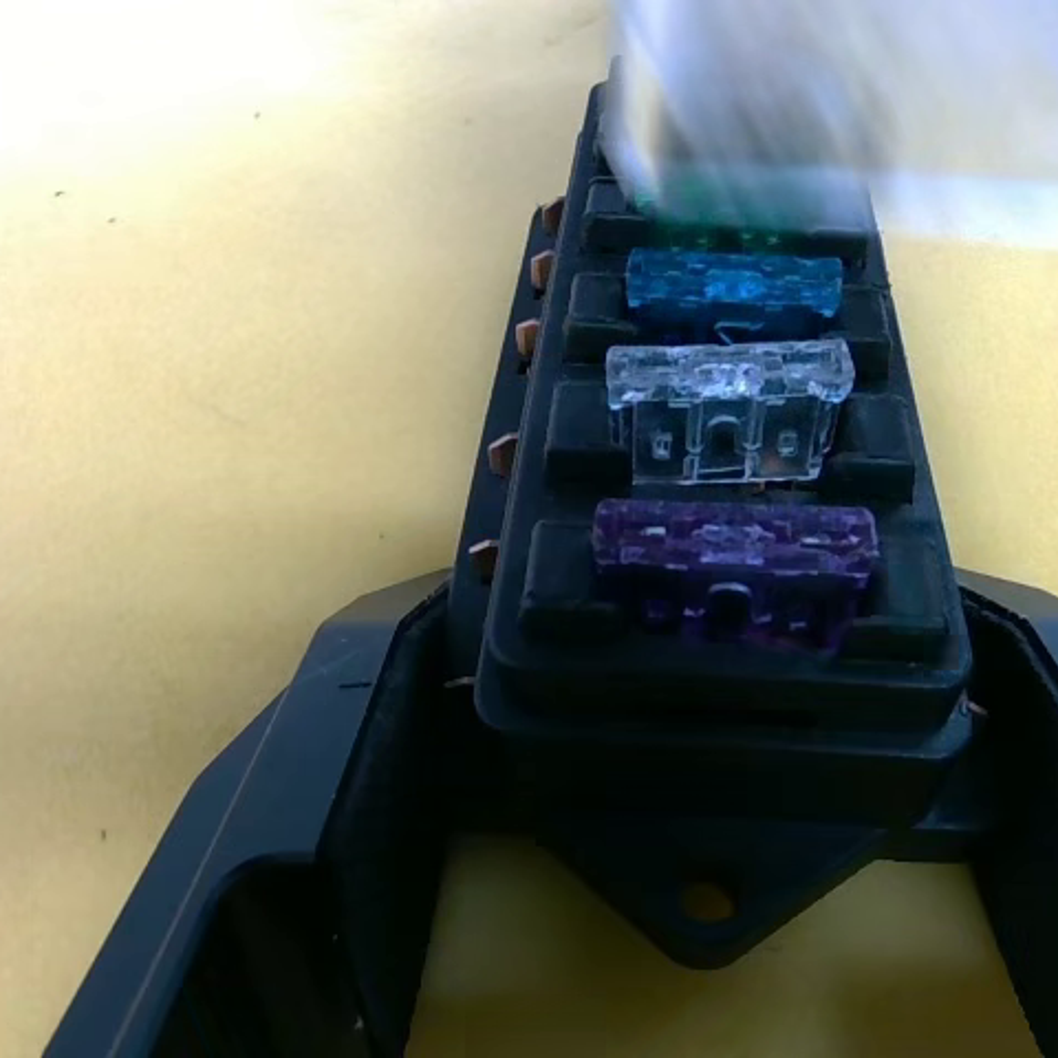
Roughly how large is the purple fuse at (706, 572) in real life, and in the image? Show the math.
Real size ≈ 2.0 cm
Opposite edges: (596, 568), (869, 580)
Size in the image = √((869 - 596)² + (580 - 568)²) = 273 px
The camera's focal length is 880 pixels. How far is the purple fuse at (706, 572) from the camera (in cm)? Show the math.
Depth = focal length × real size / size in the image = 880 × 2.0 / 273 = 6.4 cm
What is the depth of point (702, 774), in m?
0.069
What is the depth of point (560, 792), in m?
0.071
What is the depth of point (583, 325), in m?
0.086
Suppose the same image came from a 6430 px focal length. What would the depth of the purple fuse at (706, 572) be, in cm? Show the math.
Depth = focal length × real size / size in the image = 6430 × 2.0 / 273 = 47.1 cm
